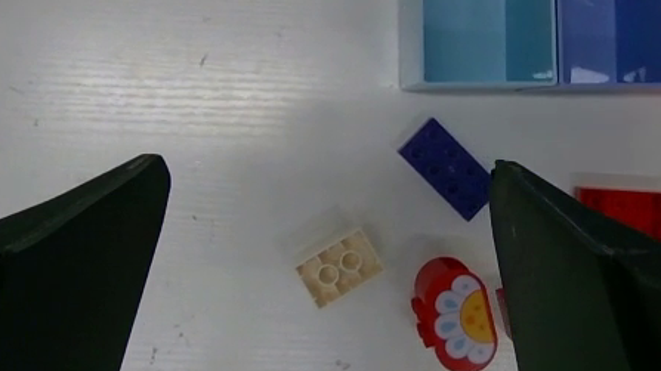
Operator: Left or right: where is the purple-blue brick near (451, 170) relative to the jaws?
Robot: right
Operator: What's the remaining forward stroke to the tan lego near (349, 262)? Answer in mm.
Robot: 68
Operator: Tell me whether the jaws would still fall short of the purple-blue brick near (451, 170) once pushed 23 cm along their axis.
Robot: no
